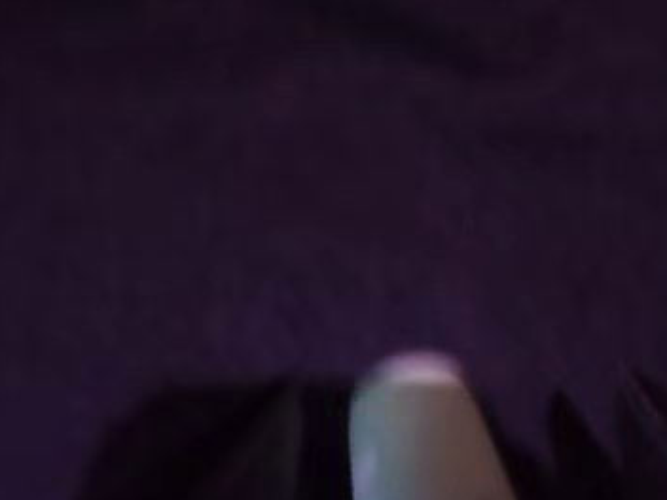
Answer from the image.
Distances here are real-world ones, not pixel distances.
Q: distance between the point at <317, 156> and the point at <417, 196>?
2.7 centimeters
How far is the point at <294, 116> from where the picture was taken?
21.5 centimeters
i need the depth for the point at <603, 247>
19.3 centimeters
Between the point at <59, 338> and the point at <16, 264>, how far is it?
2.2 centimeters
Give me the direct distance from the point at <603, 247> to the point at <294, 116>.
8.2 centimeters
What's the camera's distance to the point at <417, 196>?
20.2 centimeters
Tell me how far into the scene the point at <16, 264> sits, measured from the camera.
19.6 centimeters
